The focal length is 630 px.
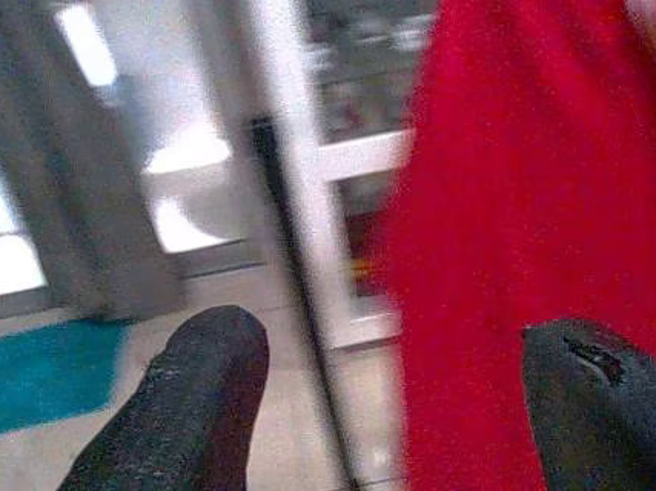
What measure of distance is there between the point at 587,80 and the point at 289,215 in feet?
0.994

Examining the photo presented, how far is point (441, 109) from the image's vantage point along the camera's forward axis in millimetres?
293

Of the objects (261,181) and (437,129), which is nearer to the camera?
(437,129)

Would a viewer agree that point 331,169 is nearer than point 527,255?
No

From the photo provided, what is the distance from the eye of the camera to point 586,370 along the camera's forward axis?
0.078 m

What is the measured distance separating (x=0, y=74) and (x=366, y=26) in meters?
0.622

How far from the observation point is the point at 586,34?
9.61 inches

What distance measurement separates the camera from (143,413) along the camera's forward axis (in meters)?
0.069

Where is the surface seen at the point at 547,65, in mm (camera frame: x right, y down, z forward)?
(89, -73, 257)

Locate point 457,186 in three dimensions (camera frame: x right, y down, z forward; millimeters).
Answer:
(61, -27, 297)

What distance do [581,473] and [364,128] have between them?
98.8 centimetres

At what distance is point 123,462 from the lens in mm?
63

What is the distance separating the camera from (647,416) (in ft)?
0.219

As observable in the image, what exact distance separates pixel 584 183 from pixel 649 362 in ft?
0.666

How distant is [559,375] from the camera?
8.3 centimetres

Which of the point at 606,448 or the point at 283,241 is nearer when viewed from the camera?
the point at 606,448

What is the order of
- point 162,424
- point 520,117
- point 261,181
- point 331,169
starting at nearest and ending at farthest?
1. point 162,424
2. point 520,117
3. point 261,181
4. point 331,169

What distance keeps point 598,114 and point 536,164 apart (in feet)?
0.109

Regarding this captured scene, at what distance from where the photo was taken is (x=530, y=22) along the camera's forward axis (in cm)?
25.6

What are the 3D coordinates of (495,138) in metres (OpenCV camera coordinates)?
(0.075, -0.047, 0.282)

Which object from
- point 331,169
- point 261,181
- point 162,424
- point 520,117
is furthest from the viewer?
point 331,169

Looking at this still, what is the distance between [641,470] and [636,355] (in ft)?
0.059

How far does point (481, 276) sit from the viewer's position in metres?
0.304
